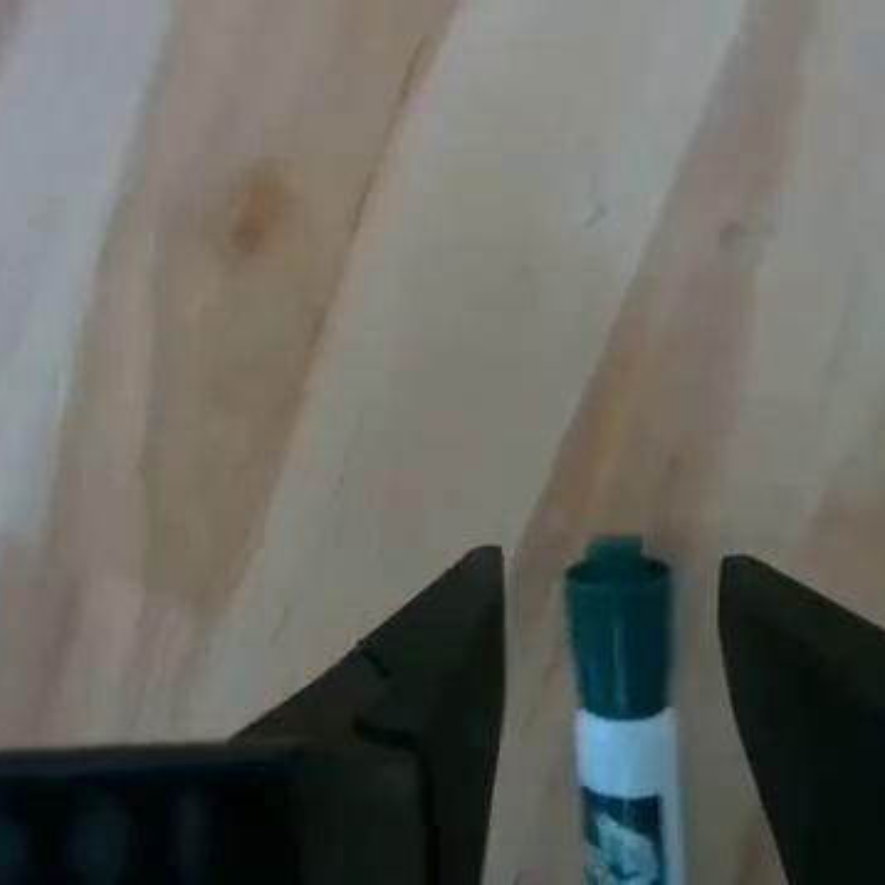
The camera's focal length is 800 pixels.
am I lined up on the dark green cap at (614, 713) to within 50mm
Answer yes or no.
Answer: yes
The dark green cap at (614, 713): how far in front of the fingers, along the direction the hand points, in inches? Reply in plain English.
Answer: Moving straight along its axis, the tool tip reaches the level of the dark green cap at (614, 713) after 0.2in.
